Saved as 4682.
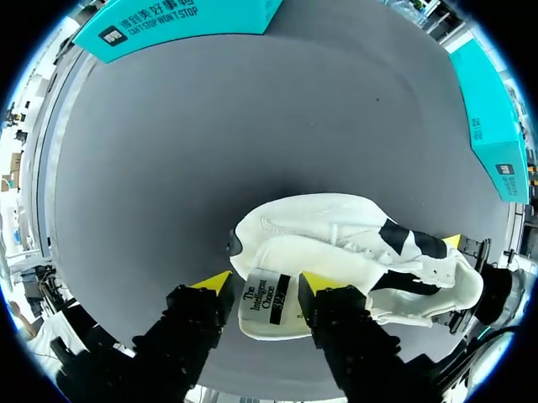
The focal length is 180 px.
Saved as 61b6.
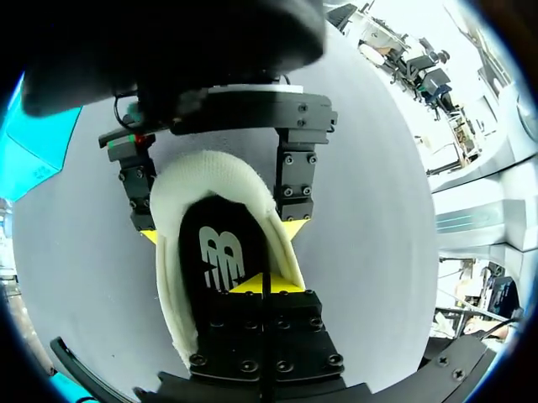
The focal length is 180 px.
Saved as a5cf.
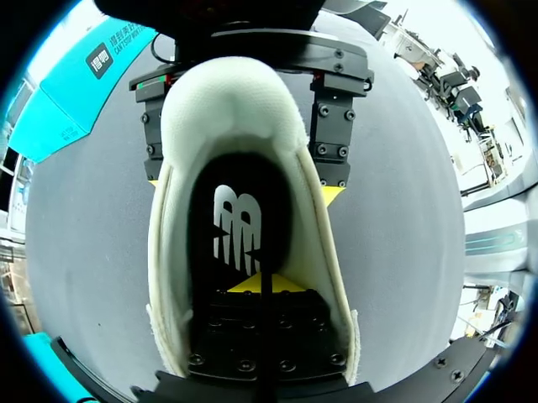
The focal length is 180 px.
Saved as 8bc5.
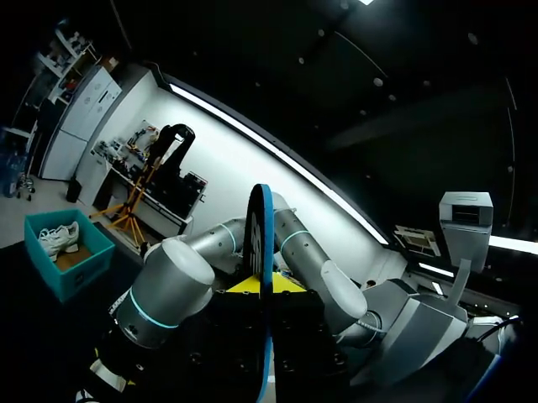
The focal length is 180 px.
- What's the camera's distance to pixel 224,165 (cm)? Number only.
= 303.5
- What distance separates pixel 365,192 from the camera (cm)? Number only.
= 341.1
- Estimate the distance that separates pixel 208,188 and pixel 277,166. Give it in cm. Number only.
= 133.5
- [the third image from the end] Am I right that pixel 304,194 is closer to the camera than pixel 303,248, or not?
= yes
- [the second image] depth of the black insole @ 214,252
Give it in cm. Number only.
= 11.7
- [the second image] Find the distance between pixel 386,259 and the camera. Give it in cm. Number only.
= 19.9
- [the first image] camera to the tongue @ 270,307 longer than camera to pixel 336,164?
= no
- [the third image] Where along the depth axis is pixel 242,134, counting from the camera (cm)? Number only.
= 6.9
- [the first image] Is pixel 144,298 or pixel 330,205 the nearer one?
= pixel 330,205
